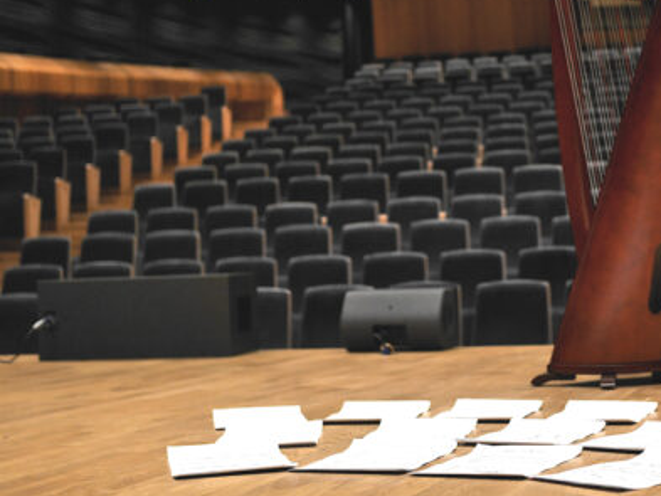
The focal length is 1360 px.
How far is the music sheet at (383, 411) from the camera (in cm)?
428.5
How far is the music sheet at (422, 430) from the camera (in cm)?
287.0
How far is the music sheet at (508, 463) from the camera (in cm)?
244.7
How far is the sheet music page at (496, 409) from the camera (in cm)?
322.7
